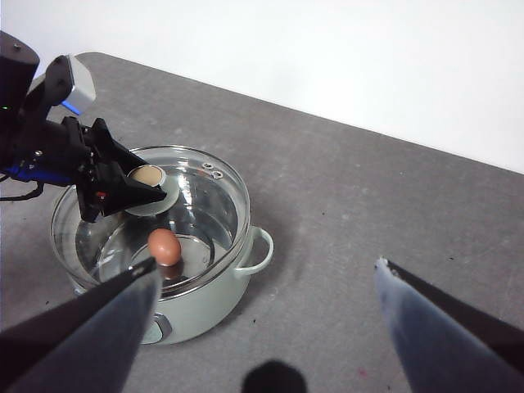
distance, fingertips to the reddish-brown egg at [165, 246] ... 39.9 centimeters
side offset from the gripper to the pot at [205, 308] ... left: 7.6 centimeters
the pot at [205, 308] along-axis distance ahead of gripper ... 25.5 centimeters
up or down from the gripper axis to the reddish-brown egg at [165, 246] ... down
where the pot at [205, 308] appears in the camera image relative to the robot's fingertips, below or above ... below
